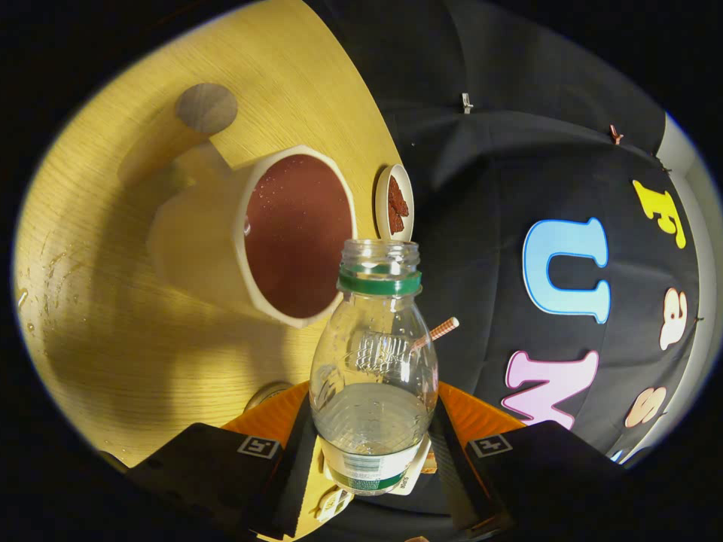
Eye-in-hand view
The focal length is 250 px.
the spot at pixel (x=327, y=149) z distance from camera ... 316 mm
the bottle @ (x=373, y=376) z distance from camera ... 92 mm
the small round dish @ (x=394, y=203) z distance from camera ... 506 mm
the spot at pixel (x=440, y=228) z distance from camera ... 661 mm
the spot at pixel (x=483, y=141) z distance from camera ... 666 mm
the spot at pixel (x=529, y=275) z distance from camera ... 516 mm
